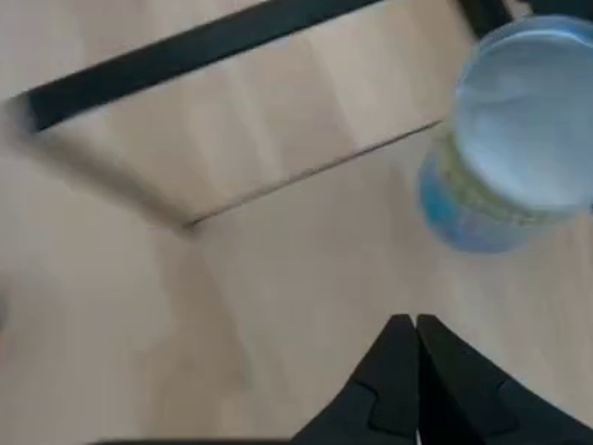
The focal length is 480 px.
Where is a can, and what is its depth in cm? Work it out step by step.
Location: (541, 148)
Opposite edges: (482, 40), (571, 215)
Span in pixels = sqrt((571 - 482)**2 + (215 - 40)**2) = 196 px
Actual span ~ 6.5 cm
Distance = focal length * actual span / span in pixels = 480 * 6.5 / 196 = 15.9 cm
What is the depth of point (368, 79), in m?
0.308
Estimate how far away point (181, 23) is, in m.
0.315
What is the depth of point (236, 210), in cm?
25.5
